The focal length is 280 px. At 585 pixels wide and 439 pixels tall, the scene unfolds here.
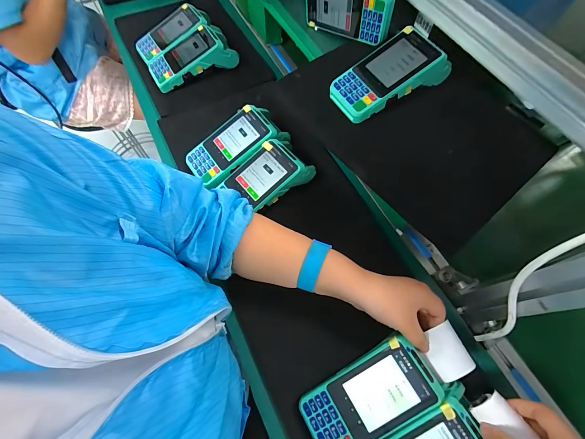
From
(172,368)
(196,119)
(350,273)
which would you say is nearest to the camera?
(172,368)

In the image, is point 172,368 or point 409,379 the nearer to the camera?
point 172,368

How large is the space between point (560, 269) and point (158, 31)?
0.751 meters

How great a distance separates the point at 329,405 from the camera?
316 mm

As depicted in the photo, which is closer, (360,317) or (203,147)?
(360,317)

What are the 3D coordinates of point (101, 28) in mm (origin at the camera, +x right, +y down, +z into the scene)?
(-577, -577, 844)

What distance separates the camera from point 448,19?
37.6 cm

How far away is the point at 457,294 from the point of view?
0.380m

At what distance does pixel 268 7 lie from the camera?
535 mm

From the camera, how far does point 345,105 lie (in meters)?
0.392

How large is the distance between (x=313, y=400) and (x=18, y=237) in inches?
12.31

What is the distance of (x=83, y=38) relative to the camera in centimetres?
77.9

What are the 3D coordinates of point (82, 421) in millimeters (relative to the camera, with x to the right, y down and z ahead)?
(-110, 106, 146)

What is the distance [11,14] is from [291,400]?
0.852m

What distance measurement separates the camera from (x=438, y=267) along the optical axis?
43.6 centimetres

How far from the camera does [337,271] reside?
0.318m

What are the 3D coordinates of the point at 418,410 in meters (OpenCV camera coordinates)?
(0.135, 0.203, 0.297)

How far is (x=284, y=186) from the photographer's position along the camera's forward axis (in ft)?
1.380

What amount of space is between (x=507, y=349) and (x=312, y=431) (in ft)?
0.946

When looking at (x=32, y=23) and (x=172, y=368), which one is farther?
(x=32, y=23)

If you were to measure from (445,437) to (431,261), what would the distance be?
22.7cm

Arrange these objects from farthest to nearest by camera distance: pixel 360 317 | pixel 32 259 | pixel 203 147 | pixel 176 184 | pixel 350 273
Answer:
pixel 203 147 → pixel 360 317 → pixel 350 273 → pixel 176 184 → pixel 32 259

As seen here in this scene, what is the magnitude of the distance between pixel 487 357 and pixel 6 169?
20.29 inches
